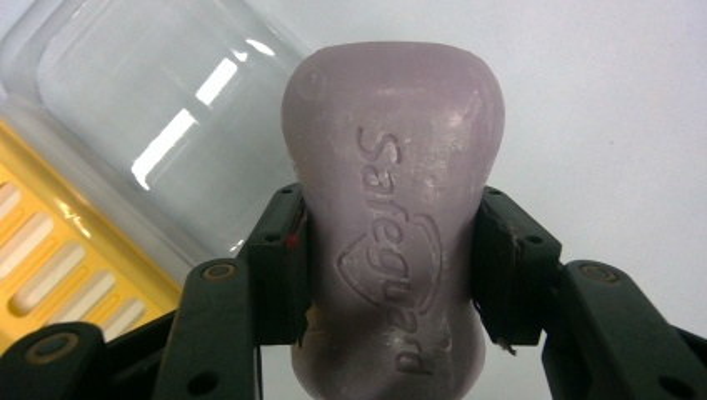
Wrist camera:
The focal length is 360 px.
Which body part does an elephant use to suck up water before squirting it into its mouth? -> An elephant uses its trunk.
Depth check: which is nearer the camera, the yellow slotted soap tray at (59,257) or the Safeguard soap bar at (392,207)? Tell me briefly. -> The Safeguard soap bar, by the look of it.
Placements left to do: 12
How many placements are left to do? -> 12 placements
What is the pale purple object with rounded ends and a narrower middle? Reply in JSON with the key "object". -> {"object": "bar of soap"}
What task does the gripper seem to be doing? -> Picking up or placing soap
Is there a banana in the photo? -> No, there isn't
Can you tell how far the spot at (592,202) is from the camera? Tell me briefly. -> Somewhere near 0.174 meters.
